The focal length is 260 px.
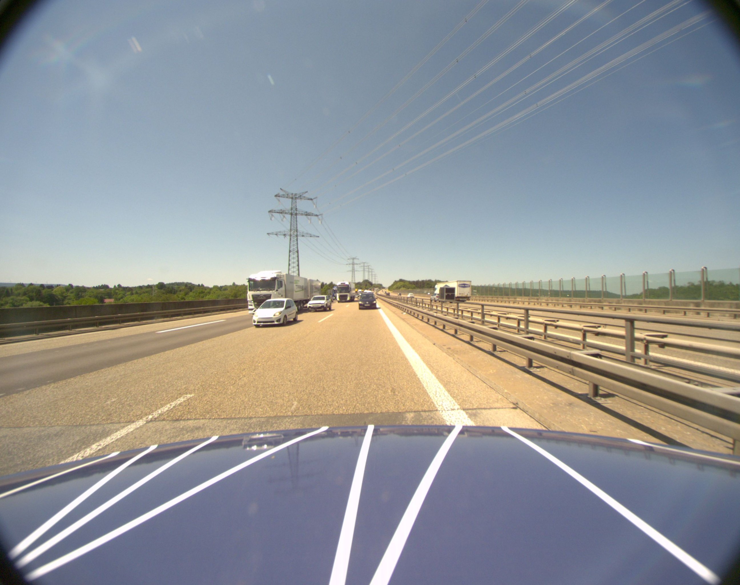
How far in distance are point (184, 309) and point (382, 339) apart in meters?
21.6

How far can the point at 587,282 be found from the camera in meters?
29.0

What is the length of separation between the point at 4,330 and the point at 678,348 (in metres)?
21.6

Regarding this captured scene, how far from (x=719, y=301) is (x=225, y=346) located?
30.7m

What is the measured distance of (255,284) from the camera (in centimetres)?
2208

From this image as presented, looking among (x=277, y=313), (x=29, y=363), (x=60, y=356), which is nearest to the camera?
(x=29, y=363)

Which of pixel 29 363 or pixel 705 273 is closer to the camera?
pixel 29 363

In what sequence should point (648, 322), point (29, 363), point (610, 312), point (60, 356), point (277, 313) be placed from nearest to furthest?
point (29, 363), point (60, 356), point (277, 313), point (648, 322), point (610, 312)

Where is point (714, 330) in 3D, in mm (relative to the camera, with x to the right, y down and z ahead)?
(16443, 1650, 12447)

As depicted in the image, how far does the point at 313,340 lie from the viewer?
382 inches

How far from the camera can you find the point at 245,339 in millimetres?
10713

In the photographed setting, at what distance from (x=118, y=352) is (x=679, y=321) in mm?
29386

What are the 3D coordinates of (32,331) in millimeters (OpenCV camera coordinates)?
(-15196, 1603, 11652)

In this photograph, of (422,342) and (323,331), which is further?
(323,331)

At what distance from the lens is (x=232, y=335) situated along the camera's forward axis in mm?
11828

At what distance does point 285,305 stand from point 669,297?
2962 centimetres

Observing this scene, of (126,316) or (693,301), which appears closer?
(126,316)

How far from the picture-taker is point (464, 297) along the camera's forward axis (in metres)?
47.6

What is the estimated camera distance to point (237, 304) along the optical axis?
32.2 metres

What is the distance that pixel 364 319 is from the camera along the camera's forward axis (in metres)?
16.6

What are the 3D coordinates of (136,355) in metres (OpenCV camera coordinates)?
(-7.44, 1.91, 8.22)

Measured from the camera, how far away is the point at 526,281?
40.9 m

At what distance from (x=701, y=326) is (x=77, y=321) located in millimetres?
32813
